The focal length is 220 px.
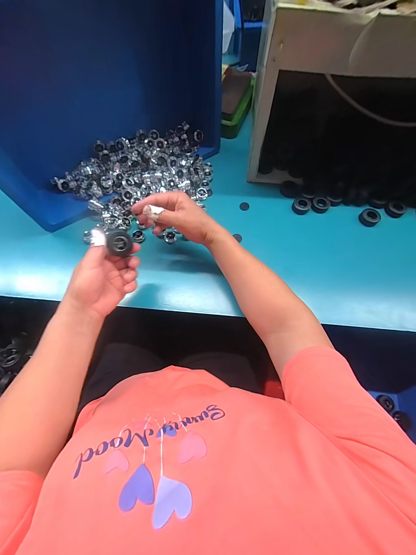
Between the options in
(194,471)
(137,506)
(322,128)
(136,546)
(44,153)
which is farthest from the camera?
(322,128)

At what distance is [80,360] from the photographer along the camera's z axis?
289 mm

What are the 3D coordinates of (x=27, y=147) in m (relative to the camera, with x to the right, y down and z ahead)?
(-0.366, -0.263, 0.449)

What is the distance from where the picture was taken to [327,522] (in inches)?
5.99

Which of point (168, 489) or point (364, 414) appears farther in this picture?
point (364, 414)

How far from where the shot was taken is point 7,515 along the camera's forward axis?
0.601ft

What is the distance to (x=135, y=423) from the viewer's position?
25.0 centimetres

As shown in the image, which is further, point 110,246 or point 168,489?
point 110,246

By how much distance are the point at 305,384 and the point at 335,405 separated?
36mm

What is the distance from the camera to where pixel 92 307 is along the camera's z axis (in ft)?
0.968

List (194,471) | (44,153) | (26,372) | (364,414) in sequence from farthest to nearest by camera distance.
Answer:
(44,153) > (26,372) > (364,414) > (194,471)

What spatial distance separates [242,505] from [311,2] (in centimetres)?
54.9

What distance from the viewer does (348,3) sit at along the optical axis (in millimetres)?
303

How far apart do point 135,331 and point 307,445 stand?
0.448m

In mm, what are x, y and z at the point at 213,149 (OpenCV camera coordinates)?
(13, -322, 558)

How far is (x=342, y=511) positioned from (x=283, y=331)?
0.186 metres

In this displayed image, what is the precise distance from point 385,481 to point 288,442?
0.071 metres

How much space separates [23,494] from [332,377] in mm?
328

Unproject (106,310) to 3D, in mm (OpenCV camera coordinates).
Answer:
(-143, 47, 313)

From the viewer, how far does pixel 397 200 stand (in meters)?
0.500

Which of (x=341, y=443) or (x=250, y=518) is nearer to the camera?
(x=250, y=518)

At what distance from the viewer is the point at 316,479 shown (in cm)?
17.5

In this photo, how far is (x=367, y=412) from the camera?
224 millimetres
